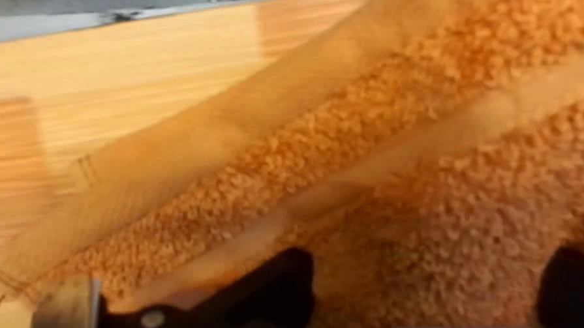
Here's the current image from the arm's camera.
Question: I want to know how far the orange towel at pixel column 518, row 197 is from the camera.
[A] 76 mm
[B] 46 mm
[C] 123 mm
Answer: [C] 123 mm

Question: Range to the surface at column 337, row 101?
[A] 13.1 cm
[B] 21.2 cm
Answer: [A] 13.1 cm

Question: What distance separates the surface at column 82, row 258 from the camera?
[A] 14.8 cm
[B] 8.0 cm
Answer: [A] 14.8 cm

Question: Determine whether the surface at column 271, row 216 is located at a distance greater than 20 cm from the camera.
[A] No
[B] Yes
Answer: [A] No

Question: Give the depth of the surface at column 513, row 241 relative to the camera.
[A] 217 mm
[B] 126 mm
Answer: [B] 126 mm

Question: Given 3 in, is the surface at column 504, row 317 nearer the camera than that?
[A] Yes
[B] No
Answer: [B] No

